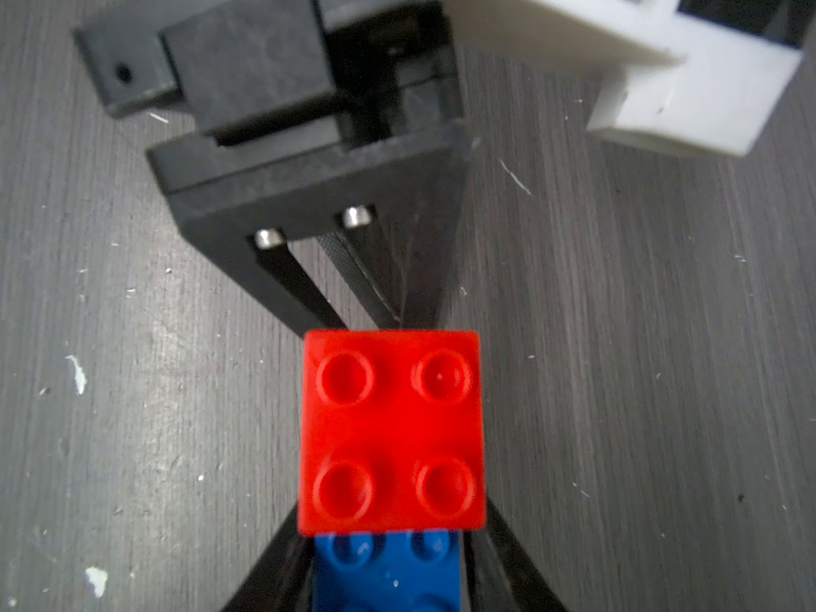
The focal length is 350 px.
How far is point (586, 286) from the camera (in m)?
0.171
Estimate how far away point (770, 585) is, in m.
0.157
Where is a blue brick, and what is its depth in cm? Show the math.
Position in the image: (392, 571)
Edges: (314, 571), (460, 571)
Apparent size = 460 - 314 = 146 px
Physical size ≈ 3.0 cm
Depth = focal length × physical size / apparent size = 350 × 3.0 / 146 = 7.2 cm
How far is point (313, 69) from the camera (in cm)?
6.0
